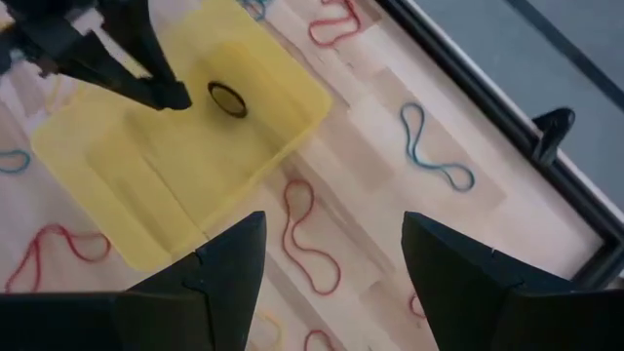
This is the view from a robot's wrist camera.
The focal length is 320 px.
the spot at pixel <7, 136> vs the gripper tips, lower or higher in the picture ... Higher
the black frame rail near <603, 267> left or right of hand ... Right
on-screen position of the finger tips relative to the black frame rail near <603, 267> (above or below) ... Above
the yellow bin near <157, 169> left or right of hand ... Left
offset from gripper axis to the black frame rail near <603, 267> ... 32.2 cm right / 16.8 cm down
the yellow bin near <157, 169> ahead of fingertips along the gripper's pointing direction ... 25.2 cm
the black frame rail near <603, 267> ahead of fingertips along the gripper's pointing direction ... 20.2 cm
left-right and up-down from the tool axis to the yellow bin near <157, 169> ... 19.0 cm left / 6.8 cm down
